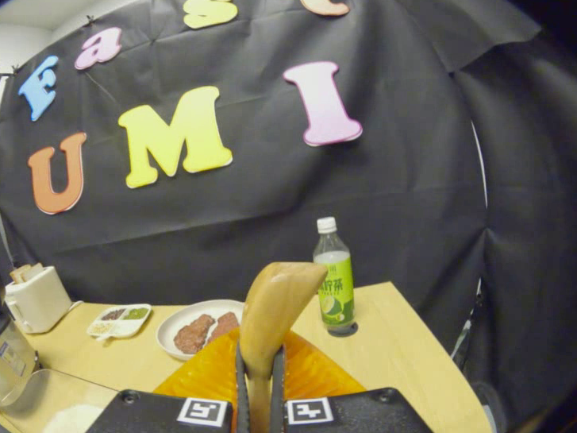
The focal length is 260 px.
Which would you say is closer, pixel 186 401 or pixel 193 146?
pixel 186 401

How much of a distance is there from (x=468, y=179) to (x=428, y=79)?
385 mm

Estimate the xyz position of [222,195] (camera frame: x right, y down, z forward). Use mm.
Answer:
(-189, -72, 715)

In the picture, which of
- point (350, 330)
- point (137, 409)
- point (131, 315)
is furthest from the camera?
point (131, 315)

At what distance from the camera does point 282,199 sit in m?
0.717

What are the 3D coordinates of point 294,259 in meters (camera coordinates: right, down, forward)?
(0.020, 0.144, 0.747)

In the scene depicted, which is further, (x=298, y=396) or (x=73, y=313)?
(x=73, y=313)

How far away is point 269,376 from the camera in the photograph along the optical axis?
0.092 m

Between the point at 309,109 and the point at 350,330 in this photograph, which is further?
the point at 309,109

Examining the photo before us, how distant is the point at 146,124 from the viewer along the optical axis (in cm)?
66.0

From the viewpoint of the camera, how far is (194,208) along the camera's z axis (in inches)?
27.93

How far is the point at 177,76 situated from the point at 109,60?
0.330m

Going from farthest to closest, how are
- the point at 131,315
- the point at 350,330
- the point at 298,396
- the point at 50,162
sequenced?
1. the point at 50,162
2. the point at 131,315
3. the point at 350,330
4. the point at 298,396

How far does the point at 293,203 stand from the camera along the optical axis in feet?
2.379

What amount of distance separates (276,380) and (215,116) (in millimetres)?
766

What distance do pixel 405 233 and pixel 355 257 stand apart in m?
0.180

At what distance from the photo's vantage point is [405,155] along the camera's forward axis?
68.5cm

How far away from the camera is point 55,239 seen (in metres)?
0.616

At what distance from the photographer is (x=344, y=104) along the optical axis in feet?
2.209

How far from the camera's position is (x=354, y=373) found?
29.5 centimetres

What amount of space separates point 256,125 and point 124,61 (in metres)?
0.593

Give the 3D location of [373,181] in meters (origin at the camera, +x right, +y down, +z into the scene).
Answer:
(0.249, -0.116, 0.707)

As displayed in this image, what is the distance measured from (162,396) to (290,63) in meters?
0.867
